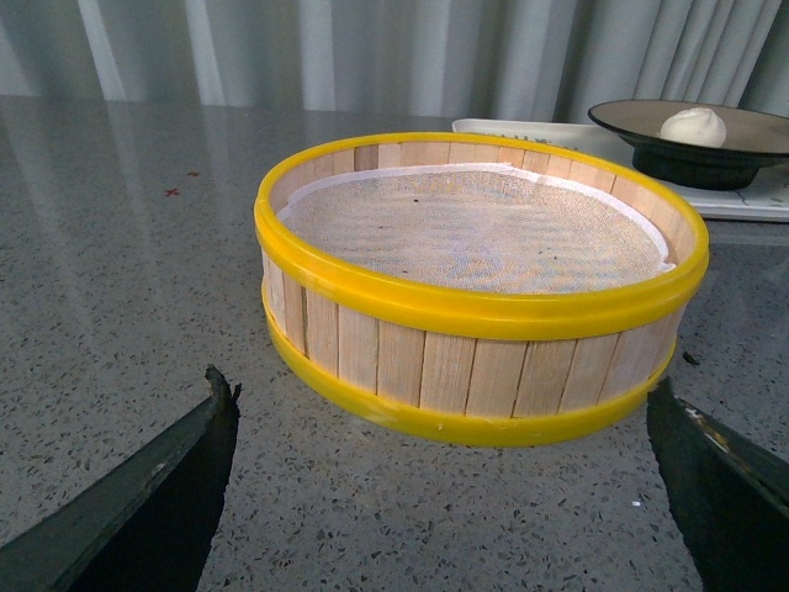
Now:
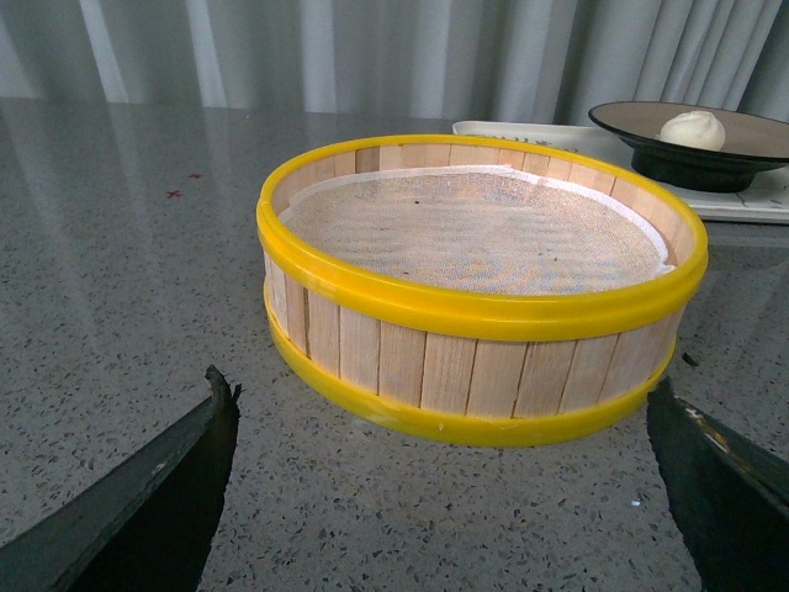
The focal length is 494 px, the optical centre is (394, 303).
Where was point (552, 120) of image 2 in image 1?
[552, 118]
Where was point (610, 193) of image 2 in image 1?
[611, 191]
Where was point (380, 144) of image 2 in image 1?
[379, 142]
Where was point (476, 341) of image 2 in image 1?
[475, 340]
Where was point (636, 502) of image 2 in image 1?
[637, 502]
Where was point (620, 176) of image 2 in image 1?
[620, 174]
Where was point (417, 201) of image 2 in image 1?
[416, 199]
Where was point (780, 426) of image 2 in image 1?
[782, 425]
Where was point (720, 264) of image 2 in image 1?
[721, 262]
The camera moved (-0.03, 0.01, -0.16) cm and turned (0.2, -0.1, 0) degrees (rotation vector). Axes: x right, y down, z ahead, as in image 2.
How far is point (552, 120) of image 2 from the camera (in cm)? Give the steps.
Match in image 1: (552, 118)
Lens distortion: small
Corrected for the turn = (552, 118) rotated by (-0.2, 0.1, 0) degrees = (553, 120)
Parallax in x = 553 − 552 = 1 px, too small to triangulate
Depth by eye ≈ 72.3 cm
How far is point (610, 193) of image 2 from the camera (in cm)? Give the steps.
Match in image 1: (611, 191)
Lens distortion: small
Corrected for the turn = (611, 191) rotated by (-0.2, 0.1, 0) degrees = (612, 193)
Parallax in x = 612 − 610 = 2 px, too small to triangulate
Depth by eye ≈ 30.3 cm
